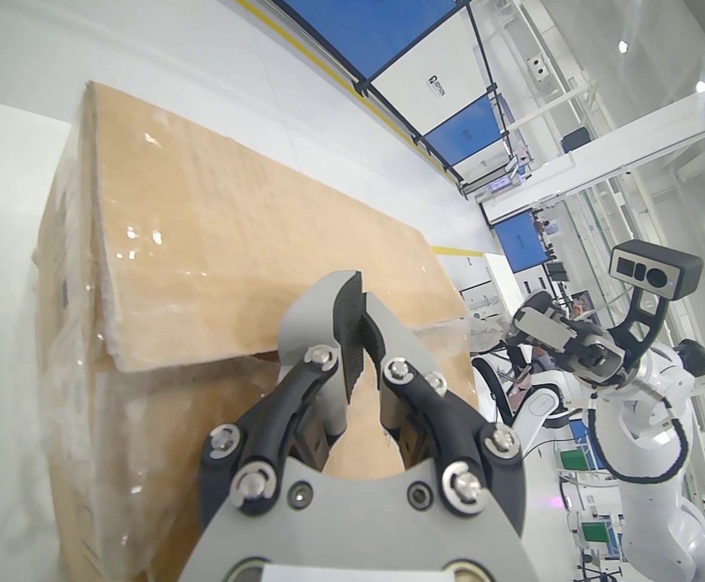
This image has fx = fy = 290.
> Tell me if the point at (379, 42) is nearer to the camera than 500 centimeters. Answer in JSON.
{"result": true}
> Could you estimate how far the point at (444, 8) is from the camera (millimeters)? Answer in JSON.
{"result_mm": 2109}
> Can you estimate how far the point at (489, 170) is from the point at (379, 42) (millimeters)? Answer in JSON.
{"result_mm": 4026}
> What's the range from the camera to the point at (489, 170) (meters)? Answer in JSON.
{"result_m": 5.463}
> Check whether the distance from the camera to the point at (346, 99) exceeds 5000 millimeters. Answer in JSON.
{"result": false}
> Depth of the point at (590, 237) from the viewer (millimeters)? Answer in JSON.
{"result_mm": 6258}
